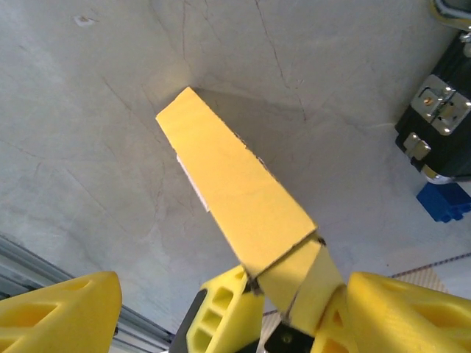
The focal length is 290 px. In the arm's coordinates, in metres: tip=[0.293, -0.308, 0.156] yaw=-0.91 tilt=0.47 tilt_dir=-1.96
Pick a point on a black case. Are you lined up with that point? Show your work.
Black case: at (434, 126)
Going straight down, the gripper lands at: (176, 74)
Offset right in the image ≈ 0.170 m
Offset up in the image ≈ -0.039 m
Image right, in the arm's axes = (cos(yaw), sin(yaw)) = (cos(-0.91), sin(-0.91)) = (0.614, -0.790)
Image up, in the arm's axes = (-sin(yaw), cos(yaw)) = (0.790, 0.614)
Move = offset right × image right + offset up × image up = 0.170 × (0.614, -0.790) + (-0.039) × (0.790, 0.614) = (0.074, -0.158) m
Target = tip + move = (0.293, -0.308) + (0.074, -0.158) = (0.367, -0.466) m
Distance to move = √(0.074² + (-0.158)²) = 0.174 m
Lined up (within 0.02 m)? 0.174 ≥ 0.02, so no
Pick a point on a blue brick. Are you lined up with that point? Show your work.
Blue brick: at (445, 201)
Going straight down, the gripper lands at: (176, 74)
Offset right in the image ≈ 0.269 m
Offset up in the image ≈ -0.169 m
Image right, in the arm's axes = (cos(yaw), sin(yaw)) = (cos(-0.91), sin(-0.91)) = (0.614, -0.790)
Image up, in the arm's axes = (-sin(yaw), cos(yaw)) = (0.790, 0.614)
Move = offset right × image right + offset up × image up = 0.269 × (0.614, -0.790) + (-0.169) × (0.790, 0.614) = (0.032, -0.316) m
Target = tip + move = (0.293, -0.308) + (0.032, -0.316) = (0.325, -0.624) m
Distance to move = √(0.032² + (-0.316)²) = 0.318 m
Lined up (within 0.02 m)? 0.318 ≥ 0.02, so no
